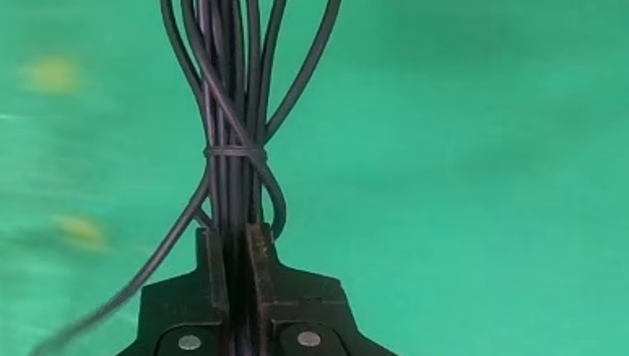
which is deeper the surface at (51, 129) or the surface at (225, 77)
a. the surface at (51, 129)
b. the surface at (225, 77)
a.
How far is the surface at (494, 282) from me, looking through this camera?
a. 342 mm
b. 710 mm
a.
How far away from the viewer does the surface at (234, 150) sit?
a. 287 mm
b. 559 mm
c. 148 mm
d. 1088 mm
c.
What's the camera depth reading for the surface at (434, 332)?
a. 1395 mm
b. 2891 mm
c. 325 mm
d. 673 mm
c.
the depth at the surface at (392, 116)?
a. 318 mm
b. 735 mm
c. 483 mm
a.
Compute the norm of the vector from the surface at (57, 202) to the surface at (494, 282).
a. 203 mm
b. 321 mm
c. 128 mm
d. 81 mm
a.
Find the real distance, not the image one, between the surface at (392, 116) and the surface at (225, 77).
a. 347 mm
b. 178 mm
b.
